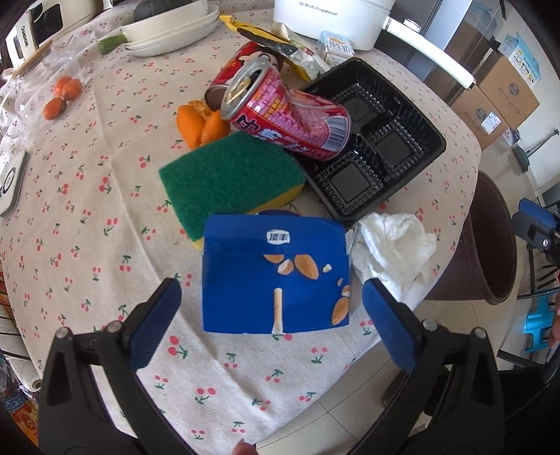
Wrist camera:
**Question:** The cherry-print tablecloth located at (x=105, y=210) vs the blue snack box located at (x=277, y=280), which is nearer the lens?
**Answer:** blue snack box

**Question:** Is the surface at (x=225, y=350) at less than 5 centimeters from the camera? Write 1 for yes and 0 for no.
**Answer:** 0

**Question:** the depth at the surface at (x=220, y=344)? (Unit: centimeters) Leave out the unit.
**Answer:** 12.3

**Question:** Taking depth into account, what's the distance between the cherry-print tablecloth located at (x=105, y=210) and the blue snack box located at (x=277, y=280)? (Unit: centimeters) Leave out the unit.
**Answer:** 15.3

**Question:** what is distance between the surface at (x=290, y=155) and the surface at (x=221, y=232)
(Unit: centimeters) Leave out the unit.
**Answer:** 7.7

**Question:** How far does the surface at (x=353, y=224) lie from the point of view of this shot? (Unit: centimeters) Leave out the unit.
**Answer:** 14.0

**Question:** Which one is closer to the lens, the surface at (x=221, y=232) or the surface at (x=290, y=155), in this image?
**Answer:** surface at (x=221, y=232)

